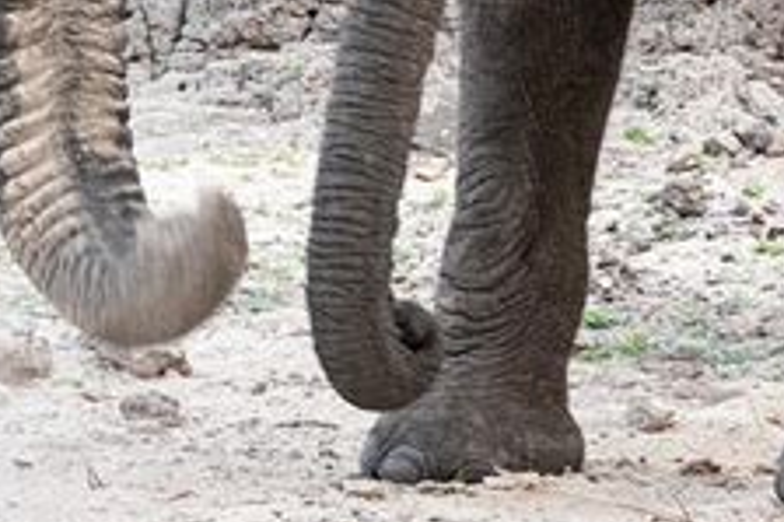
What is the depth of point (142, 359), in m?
14.594
